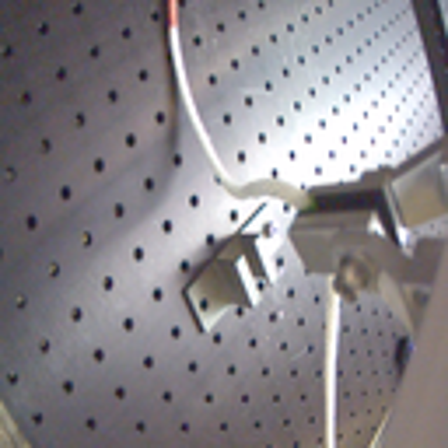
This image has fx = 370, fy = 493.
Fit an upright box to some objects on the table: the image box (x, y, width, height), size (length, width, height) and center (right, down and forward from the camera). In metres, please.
1. metal bracket: [186, 206, 94, 126]; [0.089, 0.045, 0.028]; [0.018, 0.029, 0.271] m

